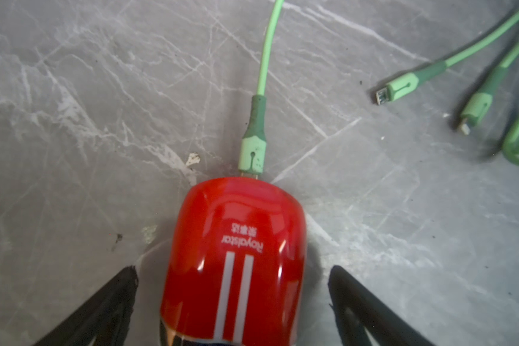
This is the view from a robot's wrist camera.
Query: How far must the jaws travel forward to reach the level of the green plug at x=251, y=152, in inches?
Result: 1.1
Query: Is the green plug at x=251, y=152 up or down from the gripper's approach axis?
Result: up
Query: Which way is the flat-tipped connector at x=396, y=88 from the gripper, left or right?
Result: right
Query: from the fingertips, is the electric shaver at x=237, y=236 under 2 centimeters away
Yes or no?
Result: No.
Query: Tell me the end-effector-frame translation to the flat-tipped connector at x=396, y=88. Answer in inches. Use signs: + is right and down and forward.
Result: (3.2, -2.9, 1.7)
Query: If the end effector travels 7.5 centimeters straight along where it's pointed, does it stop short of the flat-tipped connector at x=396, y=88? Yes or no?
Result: No.
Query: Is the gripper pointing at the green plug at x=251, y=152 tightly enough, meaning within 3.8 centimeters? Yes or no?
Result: No.
